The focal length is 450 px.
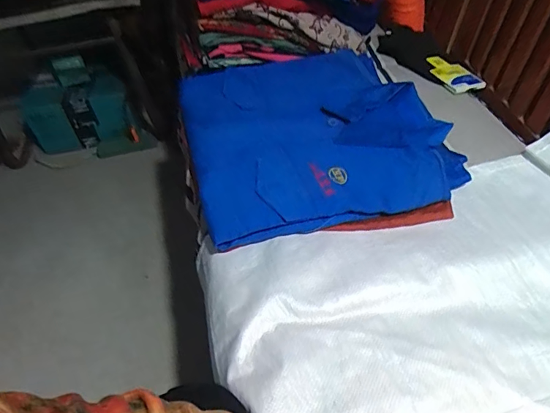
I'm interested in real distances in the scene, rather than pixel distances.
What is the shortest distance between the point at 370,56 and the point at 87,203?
85.0 cm

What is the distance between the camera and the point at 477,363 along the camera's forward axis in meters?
0.428

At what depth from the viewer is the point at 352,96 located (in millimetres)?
694

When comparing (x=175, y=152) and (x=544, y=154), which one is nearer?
(x=544, y=154)

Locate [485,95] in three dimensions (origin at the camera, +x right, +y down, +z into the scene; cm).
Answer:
(34.7, -18.3, 74.0)

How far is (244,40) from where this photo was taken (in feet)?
2.406

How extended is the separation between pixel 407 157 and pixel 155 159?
2.732 feet

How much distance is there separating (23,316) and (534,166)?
1.067 m

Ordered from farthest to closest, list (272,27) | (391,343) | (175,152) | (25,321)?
(175,152) → (25,321) → (272,27) → (391,343)

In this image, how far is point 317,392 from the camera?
16.33 inches

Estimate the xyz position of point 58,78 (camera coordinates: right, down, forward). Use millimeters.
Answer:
(-613, -361, 1267)

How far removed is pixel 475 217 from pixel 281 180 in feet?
0.781

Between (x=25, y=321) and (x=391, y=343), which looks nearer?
(x=391, y=343)

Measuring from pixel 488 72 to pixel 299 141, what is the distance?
380 mm

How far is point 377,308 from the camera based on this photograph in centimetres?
47.4

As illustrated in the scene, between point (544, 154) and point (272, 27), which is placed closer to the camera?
point (544, 154)

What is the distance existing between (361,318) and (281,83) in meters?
0.394

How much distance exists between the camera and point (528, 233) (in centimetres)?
51.3

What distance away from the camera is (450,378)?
417 mm

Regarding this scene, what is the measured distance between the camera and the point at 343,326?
1.511 feet

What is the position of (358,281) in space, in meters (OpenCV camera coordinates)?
(0.092, 0.083, 0.494)

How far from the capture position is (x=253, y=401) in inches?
15.93

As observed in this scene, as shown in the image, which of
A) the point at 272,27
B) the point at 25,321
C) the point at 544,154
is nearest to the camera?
the point at 544,154
